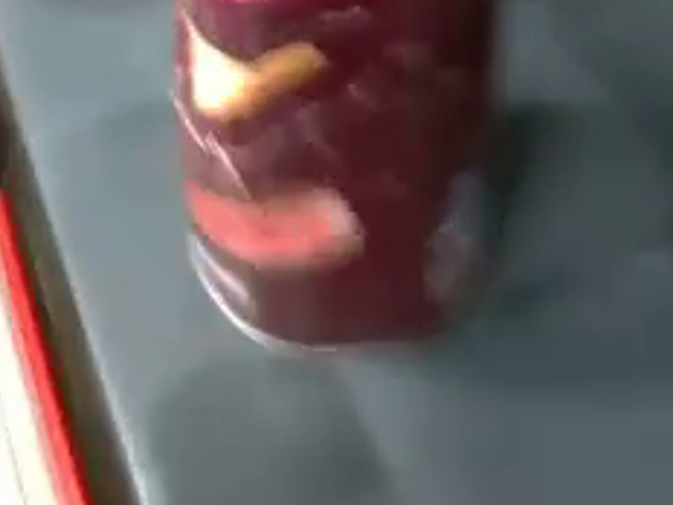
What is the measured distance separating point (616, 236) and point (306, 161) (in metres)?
0.100

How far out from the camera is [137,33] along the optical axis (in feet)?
0.890

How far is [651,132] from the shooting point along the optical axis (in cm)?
23.9

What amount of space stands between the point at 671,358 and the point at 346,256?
3.17 inches

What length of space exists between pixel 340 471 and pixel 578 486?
0.048m

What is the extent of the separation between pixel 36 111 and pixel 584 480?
17.1 cm

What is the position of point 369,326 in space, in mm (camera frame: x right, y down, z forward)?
(7, 15, 196)

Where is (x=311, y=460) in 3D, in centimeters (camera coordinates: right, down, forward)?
(-0.5, 4.3, 20.4)

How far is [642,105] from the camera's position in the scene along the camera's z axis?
0.242 meters

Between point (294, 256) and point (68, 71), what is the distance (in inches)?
4.95

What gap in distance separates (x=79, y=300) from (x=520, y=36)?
13.5cm

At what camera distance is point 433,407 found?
20.7 centimetres

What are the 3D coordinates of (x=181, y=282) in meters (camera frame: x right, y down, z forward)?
(-0.038, 0.007, 0.229)

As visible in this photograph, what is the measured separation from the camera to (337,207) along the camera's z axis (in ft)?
0.543

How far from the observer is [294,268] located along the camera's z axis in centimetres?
18.0

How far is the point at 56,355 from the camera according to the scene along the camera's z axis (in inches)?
8.76

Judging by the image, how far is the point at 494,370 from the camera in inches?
8.30

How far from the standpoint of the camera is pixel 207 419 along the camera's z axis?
8.29 inches
